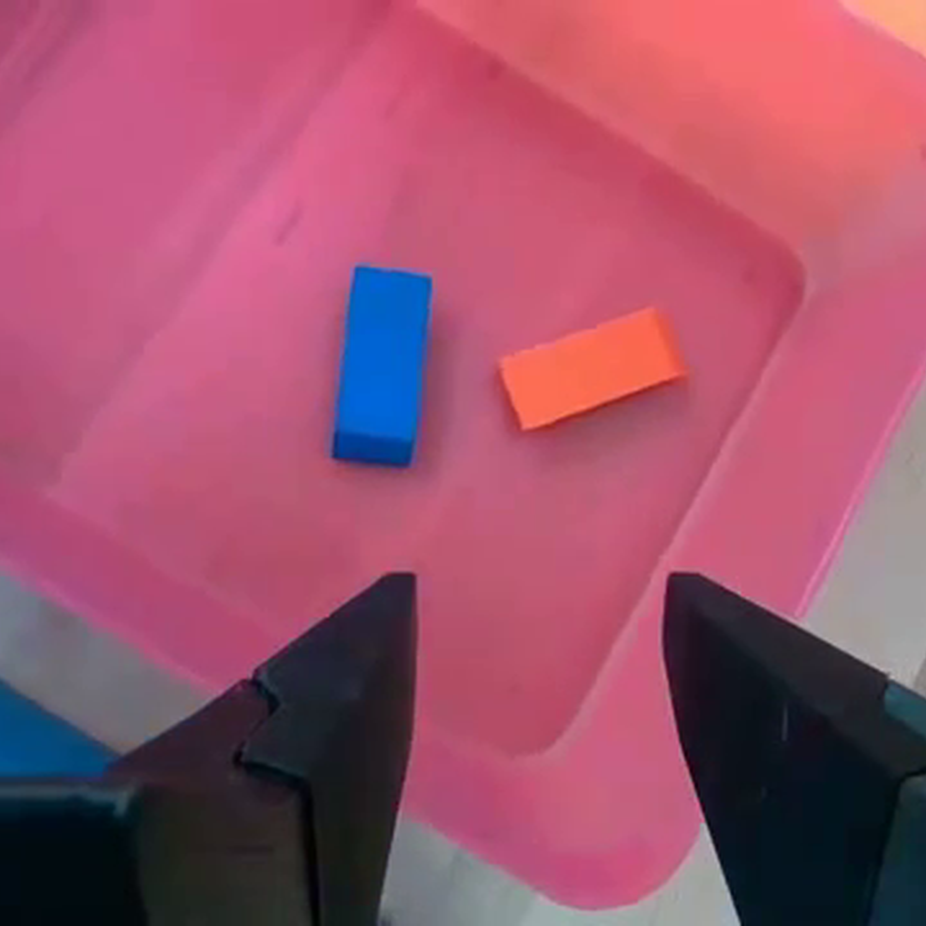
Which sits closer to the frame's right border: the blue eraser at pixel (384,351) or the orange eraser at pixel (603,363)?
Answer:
the orange eraser
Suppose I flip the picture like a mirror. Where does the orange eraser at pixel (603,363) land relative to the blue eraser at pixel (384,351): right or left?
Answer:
left
